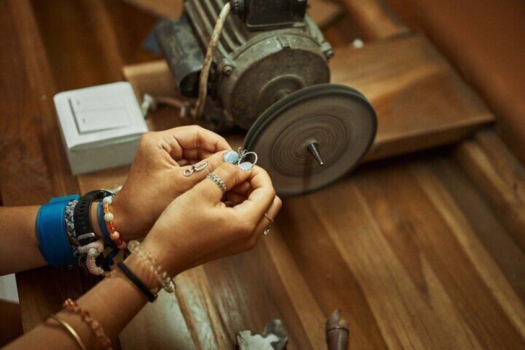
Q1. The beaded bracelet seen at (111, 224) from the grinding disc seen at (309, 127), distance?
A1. About 231mm

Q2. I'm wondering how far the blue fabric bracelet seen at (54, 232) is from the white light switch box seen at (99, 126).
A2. About 175mm

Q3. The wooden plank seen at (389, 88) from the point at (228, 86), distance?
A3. About 234mm

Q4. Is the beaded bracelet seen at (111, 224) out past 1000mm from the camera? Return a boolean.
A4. False

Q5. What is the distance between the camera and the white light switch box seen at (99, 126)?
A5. About 948mm

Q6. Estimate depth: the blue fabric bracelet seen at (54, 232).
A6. About 814mm

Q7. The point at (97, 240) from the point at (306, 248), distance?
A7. About 261mm

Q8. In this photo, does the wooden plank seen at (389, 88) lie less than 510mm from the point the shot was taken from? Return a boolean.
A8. False

